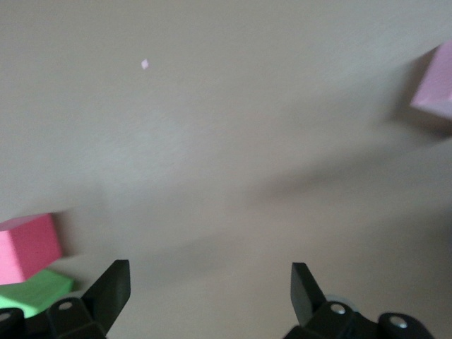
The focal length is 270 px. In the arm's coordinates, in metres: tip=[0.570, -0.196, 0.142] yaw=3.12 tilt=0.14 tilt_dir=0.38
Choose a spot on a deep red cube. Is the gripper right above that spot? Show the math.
Deep red cube: pixel (28, 246)
Going straight down, the gripper lands at: (236, 208)
Gap right in the picture: about -0.235 m
Gap up in the picture: about -0.039 m
Picture right, in the arm's axes = (cos(yaw), sin(yaw)) = (cos(3.12), sin(3.12)) = (-1.000, 0.022)
Picture up, in the arm's axes = (-sin(yaw), cos(yaw)) = (-0.022, -1.000)
Move = gap right * picture right + gap up * picture up = -0.235 * (-1.000, 0.022) + (-0.039) * (-0.022, -1.000) = (0.236, 0.034) m
Goal = tip + move = (0.570, -0.196) + (0.236, 0.034) = (0.806, -0.162) m
Length of the move = sqrt(0.236^2 + 0.034^2) = 0.238 m
Lined up (within 0.02 m)? 0.238 >= 0.02, so no
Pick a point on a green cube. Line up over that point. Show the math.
Green cube: pixel (35, 293)
Going straight down, the gripper lands at: (236, 208)
Gap right in the picture: about -0.237 m
Gap up in the picture: about -0.099 m
Picture right, in the arm's axes = (cos(yaw), sin(yaw)) = (cos(3.12), sin(3.12)) = (-1.000, 0.022)
Picture up, in the arm's axes = (-sin(yaw), cos(yaw)) = (-0.022, -1.000)
Move = gap right * picture right + gap up * picture up = -0.237 * (-1.000, 0.022) + (-0.099) * (-0.022, -1.000) = (0.239, 0.094) m
Goal = tip + move = (0.570, -0.196) + (0.239, 0.094) = (0.809, -0.102) m
Length of the move = sqrt(0.239^2 + 0.094^2) = 0.257 m
Lined up already (within 0.02 m)? 0.257 >= 0.02, so no
